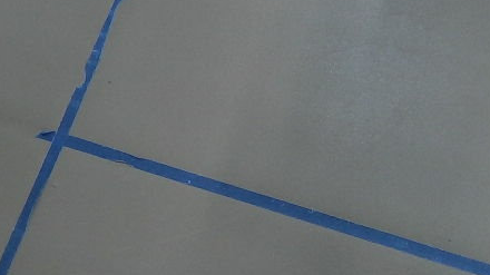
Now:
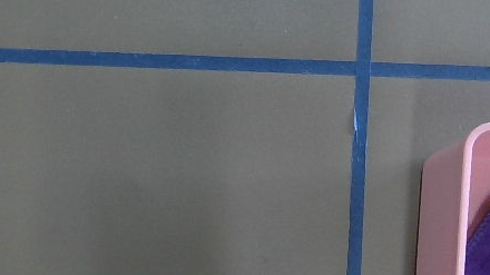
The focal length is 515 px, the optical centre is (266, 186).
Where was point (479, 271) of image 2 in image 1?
out of view
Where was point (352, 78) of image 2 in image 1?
out of view
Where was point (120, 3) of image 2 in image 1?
[345, 173]
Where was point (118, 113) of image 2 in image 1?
[317, 271]
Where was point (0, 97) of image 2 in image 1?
[212, 226]
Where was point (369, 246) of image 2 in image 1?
out of view
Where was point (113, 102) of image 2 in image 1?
[314, 260]
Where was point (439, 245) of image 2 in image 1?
out of view
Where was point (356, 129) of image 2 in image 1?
out of view
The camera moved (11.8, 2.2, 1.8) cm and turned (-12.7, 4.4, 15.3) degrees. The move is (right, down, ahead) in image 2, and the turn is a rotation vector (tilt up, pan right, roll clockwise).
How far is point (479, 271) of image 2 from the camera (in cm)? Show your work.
Match in image 1: out of view, so can't triangulate
Depth by eye ≈ 35.3 cm
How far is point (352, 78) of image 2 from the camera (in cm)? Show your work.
Match in image 1: out of view, so can't triangulate
Depth by eye ≈ 36.5 cm
